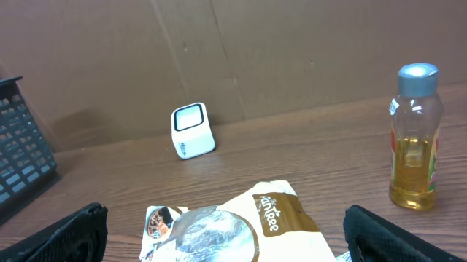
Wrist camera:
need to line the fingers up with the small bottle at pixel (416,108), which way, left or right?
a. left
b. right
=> b.
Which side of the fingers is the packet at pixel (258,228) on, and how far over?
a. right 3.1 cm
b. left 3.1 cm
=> a.
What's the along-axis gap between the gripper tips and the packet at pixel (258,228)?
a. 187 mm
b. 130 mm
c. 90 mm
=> b.
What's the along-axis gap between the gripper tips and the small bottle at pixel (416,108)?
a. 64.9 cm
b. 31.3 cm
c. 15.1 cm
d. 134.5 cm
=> c.
